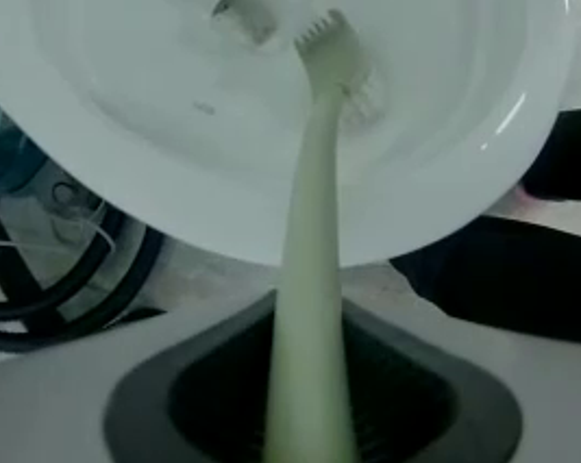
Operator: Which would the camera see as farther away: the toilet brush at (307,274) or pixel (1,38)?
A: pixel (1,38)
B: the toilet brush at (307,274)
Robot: A
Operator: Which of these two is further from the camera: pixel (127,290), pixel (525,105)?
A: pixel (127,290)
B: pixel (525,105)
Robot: A
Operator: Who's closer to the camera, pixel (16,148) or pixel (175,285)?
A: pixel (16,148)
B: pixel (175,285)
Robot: A
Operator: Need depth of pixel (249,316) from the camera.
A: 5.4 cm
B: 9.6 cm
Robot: B
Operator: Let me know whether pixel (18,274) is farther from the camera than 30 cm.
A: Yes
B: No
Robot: A
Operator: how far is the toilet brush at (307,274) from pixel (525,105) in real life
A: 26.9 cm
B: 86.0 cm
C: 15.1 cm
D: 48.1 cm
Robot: C
